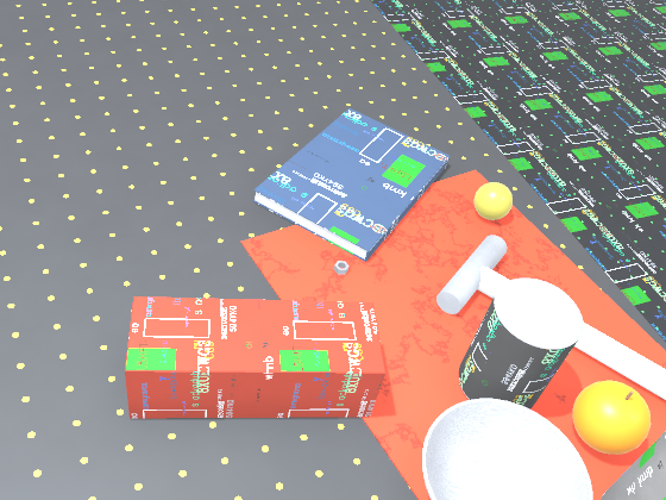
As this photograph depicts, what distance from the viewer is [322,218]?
2.412ft

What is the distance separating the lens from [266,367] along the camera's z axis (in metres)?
0.530

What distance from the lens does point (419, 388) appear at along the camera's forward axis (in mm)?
621

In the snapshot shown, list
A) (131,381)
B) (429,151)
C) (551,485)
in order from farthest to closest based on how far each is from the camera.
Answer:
(429,151)
(551,485)
(131,381)

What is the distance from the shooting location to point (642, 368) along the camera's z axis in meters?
0.649

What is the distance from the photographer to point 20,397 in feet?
1.821

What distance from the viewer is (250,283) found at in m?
0.679

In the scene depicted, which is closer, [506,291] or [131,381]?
[131,381]

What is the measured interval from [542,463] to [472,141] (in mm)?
469

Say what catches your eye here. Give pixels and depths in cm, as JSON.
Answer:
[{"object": "hammer", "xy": [590, 339], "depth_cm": 66.5}, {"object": "bowl", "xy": [507, 480], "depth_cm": 56.5}]

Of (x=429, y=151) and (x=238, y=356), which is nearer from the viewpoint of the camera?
(x=238, y=356)

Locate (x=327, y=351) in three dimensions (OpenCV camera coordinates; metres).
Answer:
(-0.004, 0.081, 0.549)

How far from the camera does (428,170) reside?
2.699 ft

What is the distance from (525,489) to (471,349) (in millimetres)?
122

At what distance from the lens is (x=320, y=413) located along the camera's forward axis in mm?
578

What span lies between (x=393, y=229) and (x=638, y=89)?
6.306ft

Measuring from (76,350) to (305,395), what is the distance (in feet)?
0.670

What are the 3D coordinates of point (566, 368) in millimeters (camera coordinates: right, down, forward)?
(224, 113, 665)
